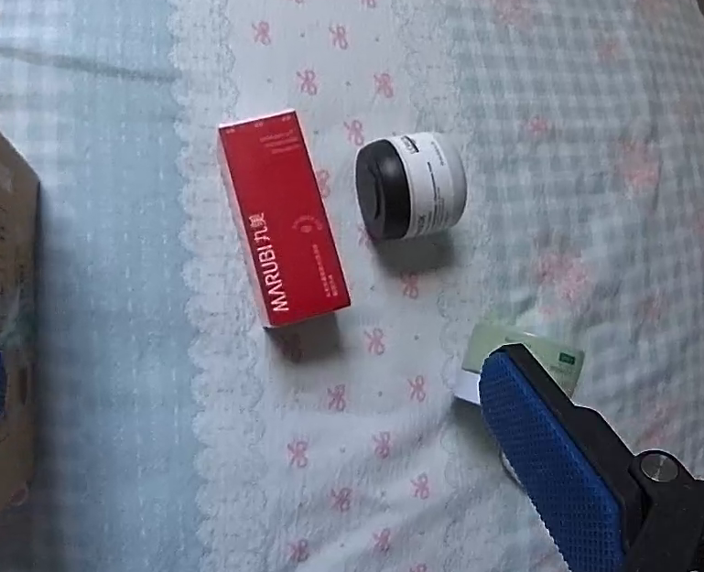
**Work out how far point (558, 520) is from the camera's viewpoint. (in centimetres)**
8.8 centimetres

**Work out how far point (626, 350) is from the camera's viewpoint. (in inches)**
14.1 inches

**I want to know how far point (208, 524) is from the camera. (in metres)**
0.281 metres

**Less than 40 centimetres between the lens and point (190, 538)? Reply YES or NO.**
YES

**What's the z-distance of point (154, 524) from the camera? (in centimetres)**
27.3 centimetres

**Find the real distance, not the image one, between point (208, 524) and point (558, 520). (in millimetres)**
239 millimetres

